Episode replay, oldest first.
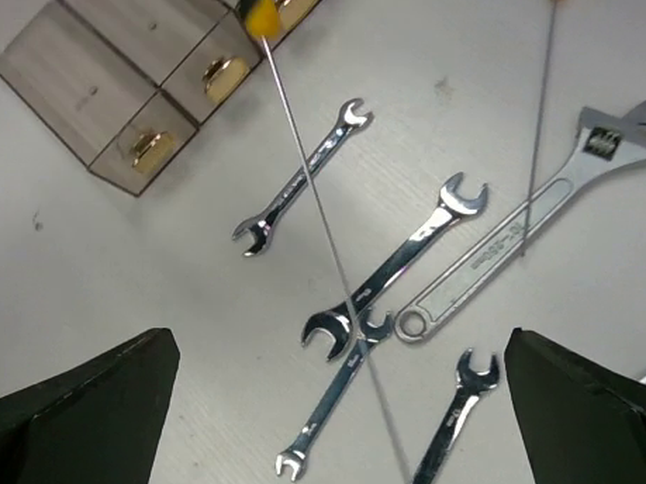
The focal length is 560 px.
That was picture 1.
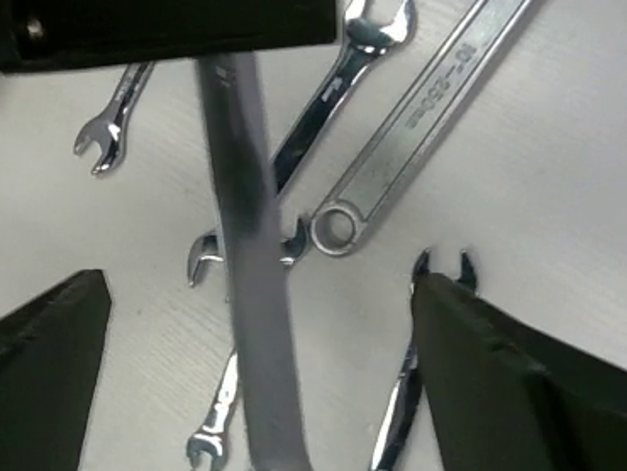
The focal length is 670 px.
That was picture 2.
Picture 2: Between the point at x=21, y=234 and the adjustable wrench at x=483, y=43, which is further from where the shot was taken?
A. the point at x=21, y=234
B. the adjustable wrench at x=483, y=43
A.
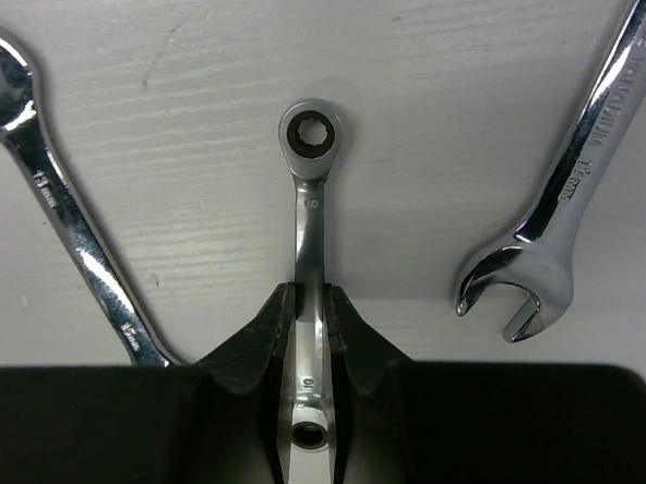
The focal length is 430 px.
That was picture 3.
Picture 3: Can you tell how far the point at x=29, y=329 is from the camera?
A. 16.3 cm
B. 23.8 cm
A.
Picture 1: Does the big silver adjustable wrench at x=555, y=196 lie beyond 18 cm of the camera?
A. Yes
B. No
A.
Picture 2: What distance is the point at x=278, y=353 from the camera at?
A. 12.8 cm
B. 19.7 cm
B.
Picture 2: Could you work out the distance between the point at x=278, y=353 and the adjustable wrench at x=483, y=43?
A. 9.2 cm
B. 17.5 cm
B.
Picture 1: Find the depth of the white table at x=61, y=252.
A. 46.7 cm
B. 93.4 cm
A.
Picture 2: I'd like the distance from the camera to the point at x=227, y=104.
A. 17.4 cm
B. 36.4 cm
A.
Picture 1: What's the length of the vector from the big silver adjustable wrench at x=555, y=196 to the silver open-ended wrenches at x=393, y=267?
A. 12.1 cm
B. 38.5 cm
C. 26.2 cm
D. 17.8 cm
A.
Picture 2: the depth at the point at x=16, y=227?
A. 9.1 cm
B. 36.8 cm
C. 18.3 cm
B.
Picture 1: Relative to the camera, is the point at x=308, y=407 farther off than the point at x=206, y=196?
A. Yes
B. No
B.
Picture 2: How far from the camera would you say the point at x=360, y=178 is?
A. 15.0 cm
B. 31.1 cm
B.
